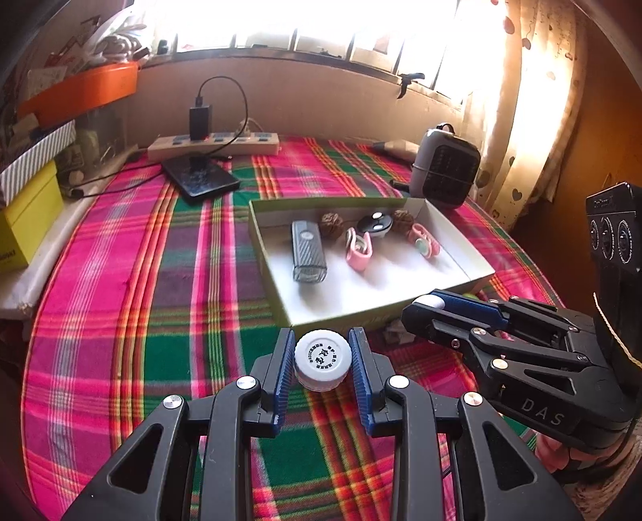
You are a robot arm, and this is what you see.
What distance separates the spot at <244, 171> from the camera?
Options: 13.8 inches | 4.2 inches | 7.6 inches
13.8 inches
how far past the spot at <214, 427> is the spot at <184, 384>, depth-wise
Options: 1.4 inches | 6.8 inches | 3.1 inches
3.1 inches
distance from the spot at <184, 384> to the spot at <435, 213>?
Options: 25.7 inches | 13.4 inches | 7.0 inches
13.4 inches
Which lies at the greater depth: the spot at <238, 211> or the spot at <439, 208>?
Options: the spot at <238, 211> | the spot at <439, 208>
the spot at <439, 208>
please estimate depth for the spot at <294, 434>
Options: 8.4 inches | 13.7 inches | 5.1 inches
5.1 inches
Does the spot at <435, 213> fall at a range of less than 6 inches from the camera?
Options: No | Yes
No
